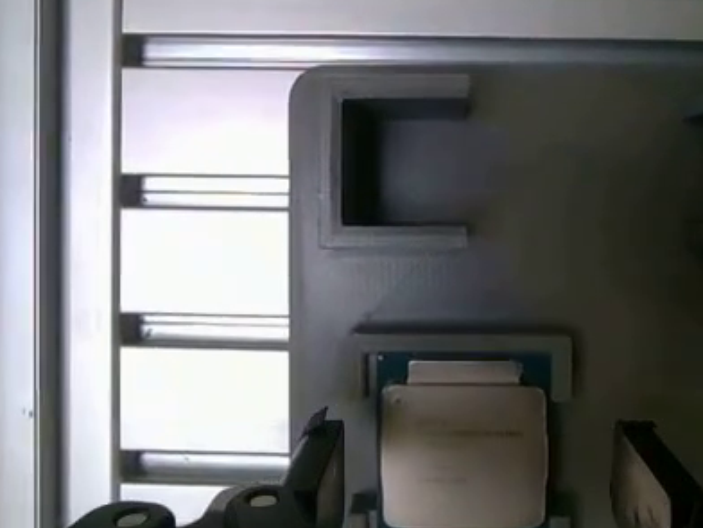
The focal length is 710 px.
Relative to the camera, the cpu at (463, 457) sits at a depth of 18.0 cm.
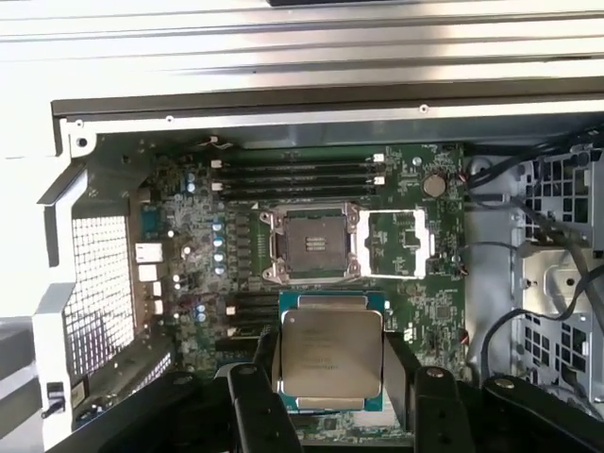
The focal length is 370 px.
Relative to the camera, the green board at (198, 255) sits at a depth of 35.8 cm.
